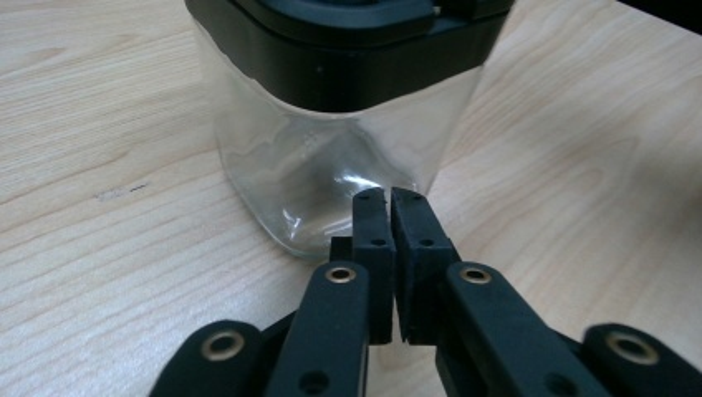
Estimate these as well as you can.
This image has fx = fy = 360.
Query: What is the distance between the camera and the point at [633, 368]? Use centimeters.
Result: 5.1 cm.
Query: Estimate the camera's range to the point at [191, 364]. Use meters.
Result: 0.053 m.
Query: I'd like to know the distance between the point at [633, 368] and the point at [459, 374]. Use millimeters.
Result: 27 mm.
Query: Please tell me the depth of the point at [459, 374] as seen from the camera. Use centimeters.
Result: 6.6 cm.
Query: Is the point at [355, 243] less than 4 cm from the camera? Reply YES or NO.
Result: NO.
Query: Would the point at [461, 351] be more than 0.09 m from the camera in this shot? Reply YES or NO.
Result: NO.
